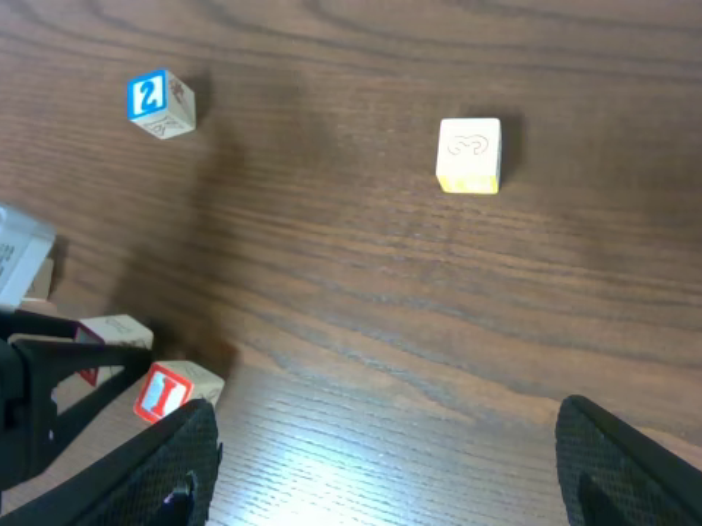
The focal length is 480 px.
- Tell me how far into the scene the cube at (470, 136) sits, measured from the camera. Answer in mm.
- 237 millimetres
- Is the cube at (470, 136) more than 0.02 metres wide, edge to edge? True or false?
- true
